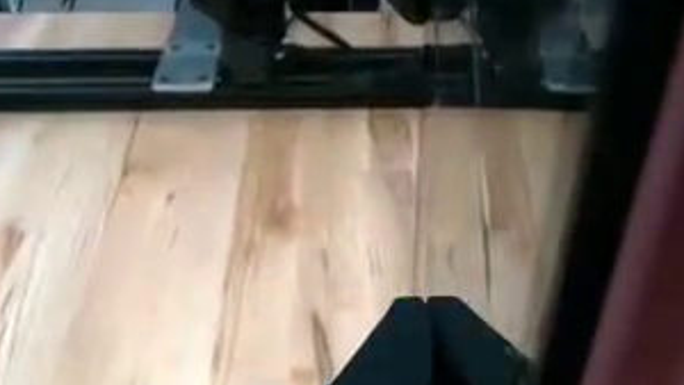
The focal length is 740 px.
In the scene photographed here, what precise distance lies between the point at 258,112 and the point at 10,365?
29.2cm

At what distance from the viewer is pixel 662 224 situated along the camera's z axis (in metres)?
0.044

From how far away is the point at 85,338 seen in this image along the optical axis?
1.490 ft

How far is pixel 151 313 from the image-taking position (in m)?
0.469

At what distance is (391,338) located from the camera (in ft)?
0.294

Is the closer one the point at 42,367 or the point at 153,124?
the point at 42,367

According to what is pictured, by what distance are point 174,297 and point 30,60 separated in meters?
0.324

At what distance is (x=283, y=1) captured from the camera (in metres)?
0.590

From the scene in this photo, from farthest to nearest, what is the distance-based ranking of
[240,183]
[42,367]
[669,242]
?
1. [240,183]
2. [42,367]
3. [669,242]

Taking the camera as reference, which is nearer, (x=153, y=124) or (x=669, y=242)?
(x=669, y=242)

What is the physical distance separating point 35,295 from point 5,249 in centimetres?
5.5

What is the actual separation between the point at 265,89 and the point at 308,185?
12.2 cm

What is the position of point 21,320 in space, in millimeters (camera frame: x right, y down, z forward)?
(-195, 79, 467)

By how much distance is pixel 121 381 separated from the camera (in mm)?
429

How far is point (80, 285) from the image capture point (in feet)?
1.603

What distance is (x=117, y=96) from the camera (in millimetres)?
645

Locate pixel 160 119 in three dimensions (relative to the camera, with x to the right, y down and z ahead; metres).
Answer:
(-0.151, -0.061, 0.639)

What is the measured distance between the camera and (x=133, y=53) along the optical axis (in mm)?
691

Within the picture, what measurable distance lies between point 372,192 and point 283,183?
2.70 inches

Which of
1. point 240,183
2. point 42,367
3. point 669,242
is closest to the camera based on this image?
point 669,242

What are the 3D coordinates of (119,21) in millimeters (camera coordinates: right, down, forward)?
(-221, -171, 764)

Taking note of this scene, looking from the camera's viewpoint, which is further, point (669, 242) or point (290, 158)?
point (290, 158)

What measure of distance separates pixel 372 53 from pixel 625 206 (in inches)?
25.56
